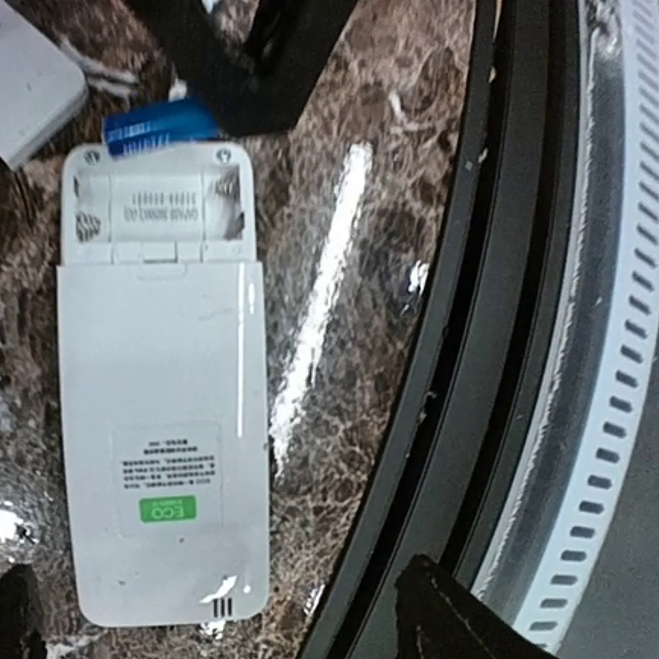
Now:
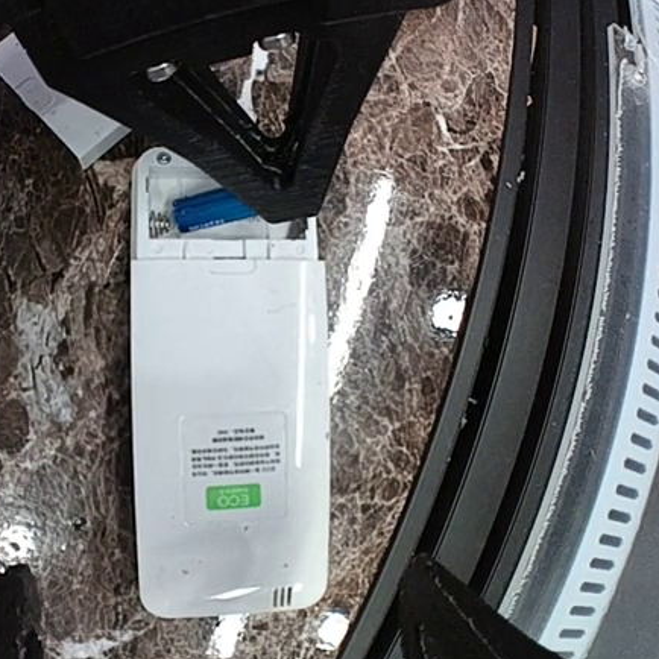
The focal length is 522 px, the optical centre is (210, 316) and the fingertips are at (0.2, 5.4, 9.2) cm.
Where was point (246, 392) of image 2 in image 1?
[178, 403]
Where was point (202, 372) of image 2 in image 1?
[131, 382]
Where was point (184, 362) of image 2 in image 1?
[113, 372]
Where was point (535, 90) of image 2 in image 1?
[498, 62]
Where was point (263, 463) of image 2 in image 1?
[197, 475]
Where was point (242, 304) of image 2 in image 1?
[173, 311]
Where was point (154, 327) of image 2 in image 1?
[82, 337]
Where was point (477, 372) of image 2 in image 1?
[436, 365]
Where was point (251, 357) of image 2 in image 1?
[183, 366]
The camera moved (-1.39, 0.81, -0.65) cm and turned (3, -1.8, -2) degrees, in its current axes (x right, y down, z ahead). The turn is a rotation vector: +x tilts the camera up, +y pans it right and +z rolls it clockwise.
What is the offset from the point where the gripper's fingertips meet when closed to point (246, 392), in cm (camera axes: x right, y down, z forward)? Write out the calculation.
In image 1: (178, 403)
Lens distortion: small
With the camera's turn undone = (178, 403) rotated by (-3, 1.8, 2) degrees = (191, 430)
Shift in x = 191 - 246 = -55 px
Pixels from centre = 191 - 210 = -19 px
Depth = (focal length * move right - pixels from centre * move ahead) / shift = (522 * (-1.39) - (-19) * (-0.65)) / (-55) = (-725.58 - 12.35) / (-55) = -737.93 / (-55) = 13.4 cm
Right of the camera = (x - centre x) * depth / focal length = (246 - 210) * 13.4 / 522 = 0.9 cm
Down from the camera = (y - centre y) * depth / focal length = (392 - 316) * 13.4 / 522 = 2.0 cm
From the fingertips = (right, down, depth) - fingertips = (0.9, 2.0, 13.4) - (0.2, 5.4, 9.2) = (0.7, -3.4, 4.2) cm
Between the fingers? no
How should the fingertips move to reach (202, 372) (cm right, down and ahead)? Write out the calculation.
In image 1: (131, 382)
Lens distortion: small
With the camera's turn undone = (131, 382) rotated by (-3, 1.8, 2) degrees = (144, 407)
Shift in x = 144 - 202 = -58 px
Pixels from centre = 144 - 210 = -66 px
Depth = (focal length * move right - pixels from centre * move ahead) / shift = (522 * (-1.39) - (-66) * (-0.65)) / (-58) = (-725.58 - 42.9) / (-58) = -768.48 / (-58) = 13.2 cm
Right of the camera = (x - centre x) * depth / focal length = (202 - 210) * 13.2 / 522 = -0.2 cm
Down from the camera = (y - centre y) * depth / focal length = (372 - 316) * 13.2 / 522 = 1.4 cm
From the fingertips = (right, down, depth) - fingertips = (-0.2, 1.4, 13.2) - (0.2, 5.4, 9.2) = (-0.4, -4.0, 4.0) cm
Between the fingers? no
